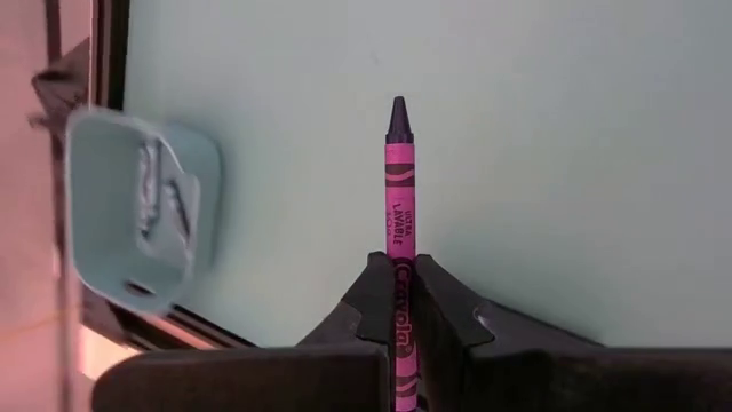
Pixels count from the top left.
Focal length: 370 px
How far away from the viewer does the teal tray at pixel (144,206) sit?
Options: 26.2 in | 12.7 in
12.7 in
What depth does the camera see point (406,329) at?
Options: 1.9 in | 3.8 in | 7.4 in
3.8 in
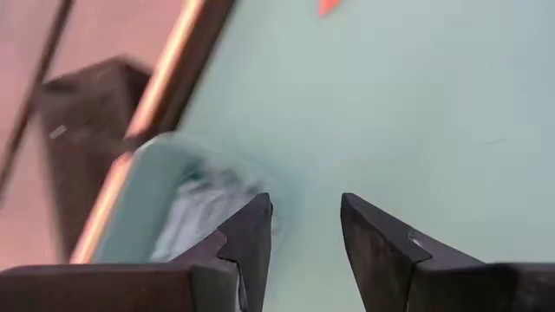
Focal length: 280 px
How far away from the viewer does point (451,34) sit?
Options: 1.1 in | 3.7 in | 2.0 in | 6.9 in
6.9 in
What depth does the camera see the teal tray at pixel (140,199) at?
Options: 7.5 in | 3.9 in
7.5 in
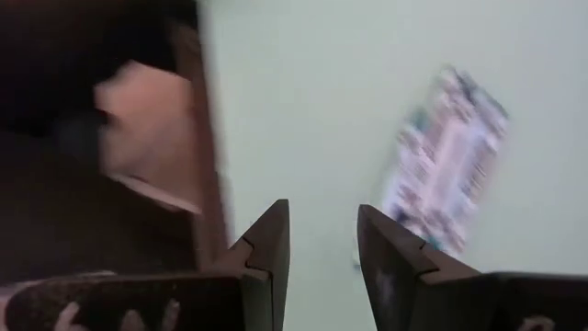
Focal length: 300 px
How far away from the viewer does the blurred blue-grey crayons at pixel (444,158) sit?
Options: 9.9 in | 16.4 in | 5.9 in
5.9 in
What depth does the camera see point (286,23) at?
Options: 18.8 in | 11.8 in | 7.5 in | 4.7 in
7.5 in
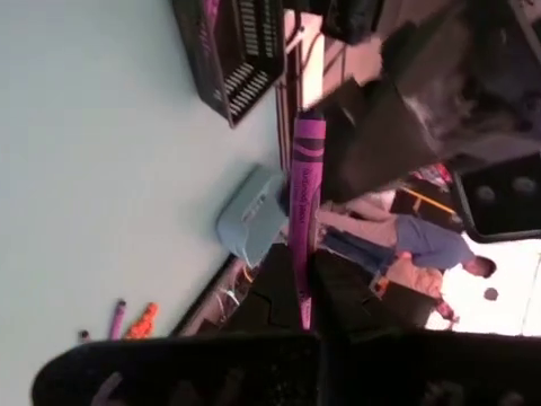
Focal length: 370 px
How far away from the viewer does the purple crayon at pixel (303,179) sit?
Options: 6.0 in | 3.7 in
3.7 in
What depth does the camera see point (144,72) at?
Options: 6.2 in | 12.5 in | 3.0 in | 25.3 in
12.5 in
